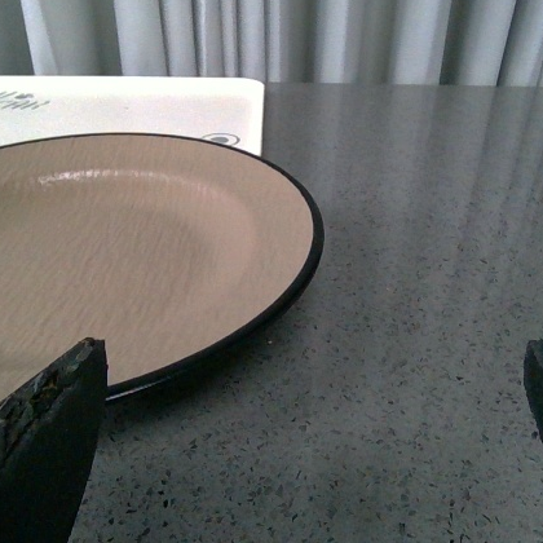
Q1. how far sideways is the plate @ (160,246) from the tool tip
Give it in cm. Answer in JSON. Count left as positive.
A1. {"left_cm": 6.0}

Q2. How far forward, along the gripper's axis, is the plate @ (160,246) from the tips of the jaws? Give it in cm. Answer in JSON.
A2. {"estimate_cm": 14.6}

